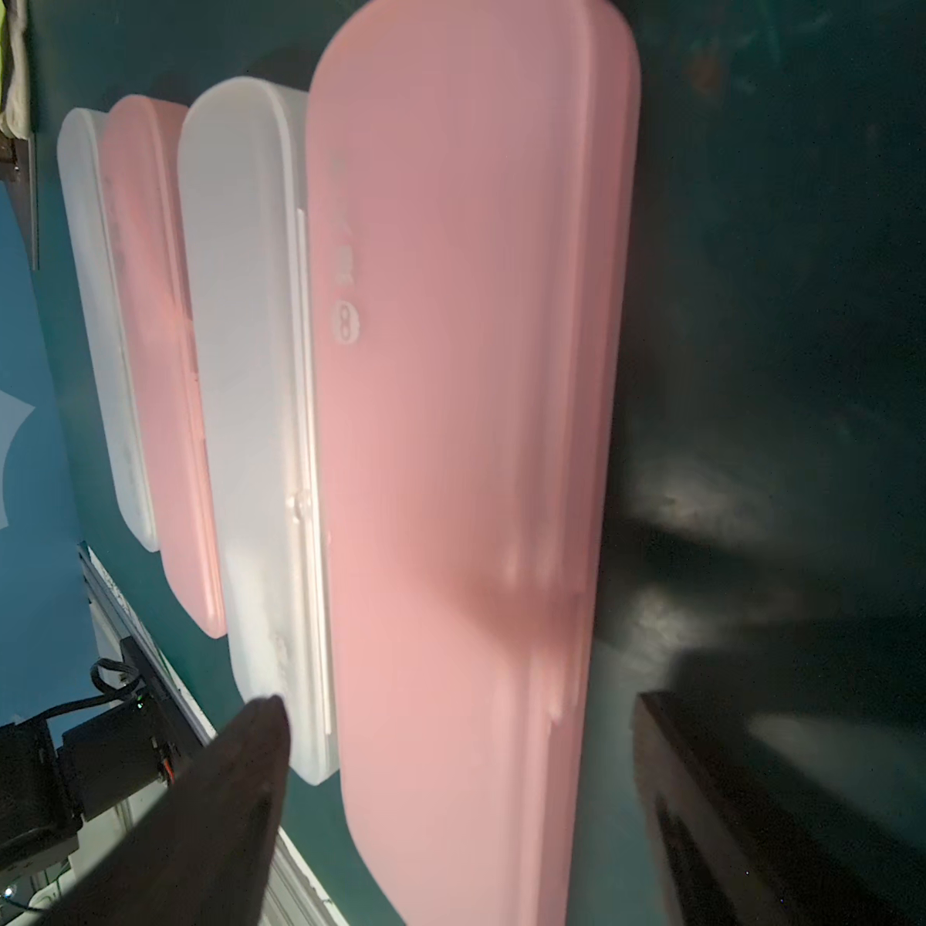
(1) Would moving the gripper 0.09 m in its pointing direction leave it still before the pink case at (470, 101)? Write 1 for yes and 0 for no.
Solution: 0
